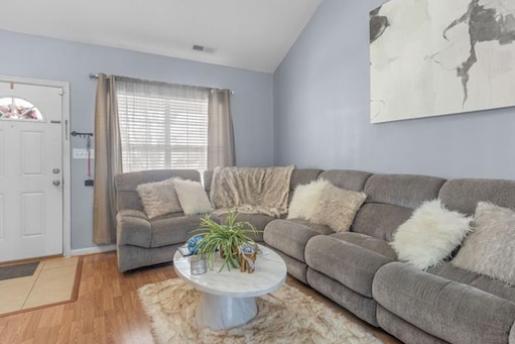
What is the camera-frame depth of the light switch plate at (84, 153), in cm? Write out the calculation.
Opposite edges: (71, 153), (93, 153)
Physical size parallel to the image plane ~ 25.1 cm
Apparent size = 93 - 71 = 22 px
Focal length ~ 300 px
Distance from the camera = focal length * physical size / apparent size = 300 * 25.1 / 22 = 342.3 cm
